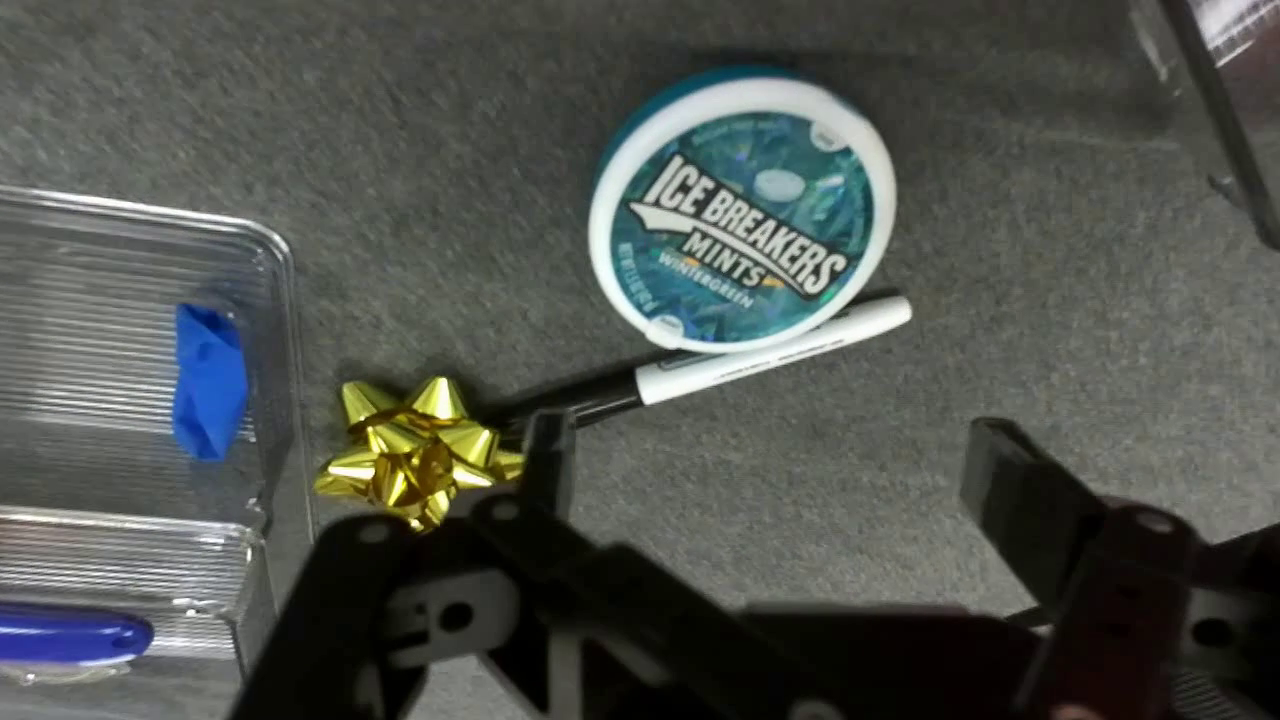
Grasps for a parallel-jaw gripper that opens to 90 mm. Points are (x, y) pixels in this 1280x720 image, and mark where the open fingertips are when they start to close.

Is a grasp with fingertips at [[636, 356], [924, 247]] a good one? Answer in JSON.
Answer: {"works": false, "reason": "slips"}

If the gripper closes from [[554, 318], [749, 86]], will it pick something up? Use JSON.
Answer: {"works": false, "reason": "finger_hits_object"}

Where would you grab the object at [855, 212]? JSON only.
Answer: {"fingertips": [[578, 262], [901, 151]]}

